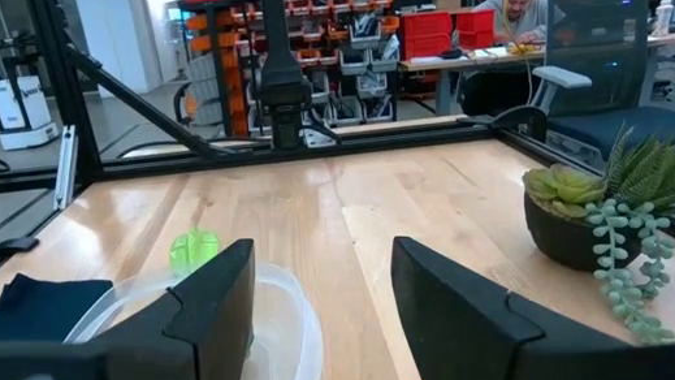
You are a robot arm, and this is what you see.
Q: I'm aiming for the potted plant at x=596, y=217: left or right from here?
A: right
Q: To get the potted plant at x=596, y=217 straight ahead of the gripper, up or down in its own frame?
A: down
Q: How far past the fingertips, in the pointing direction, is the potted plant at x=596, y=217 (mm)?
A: 207
